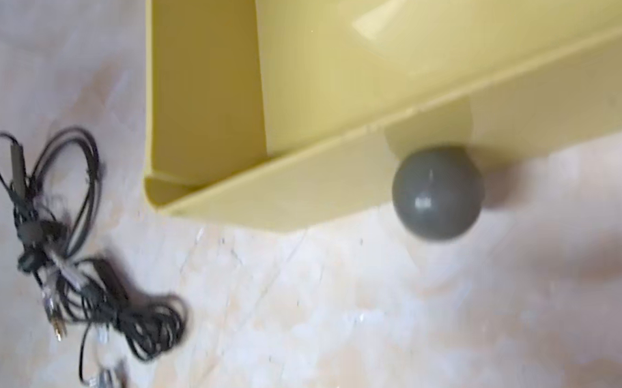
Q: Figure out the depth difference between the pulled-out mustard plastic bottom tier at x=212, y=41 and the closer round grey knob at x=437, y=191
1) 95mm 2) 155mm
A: 1) 95mm
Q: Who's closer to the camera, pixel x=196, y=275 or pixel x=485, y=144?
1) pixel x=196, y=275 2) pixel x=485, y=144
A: 2) pixel x=485, y=144
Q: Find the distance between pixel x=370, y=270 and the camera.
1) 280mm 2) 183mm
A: 2) 183mm
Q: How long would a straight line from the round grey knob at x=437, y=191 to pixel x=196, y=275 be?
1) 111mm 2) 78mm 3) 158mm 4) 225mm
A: 3) 158mm
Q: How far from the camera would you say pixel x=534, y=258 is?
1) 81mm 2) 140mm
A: 2) 140mm
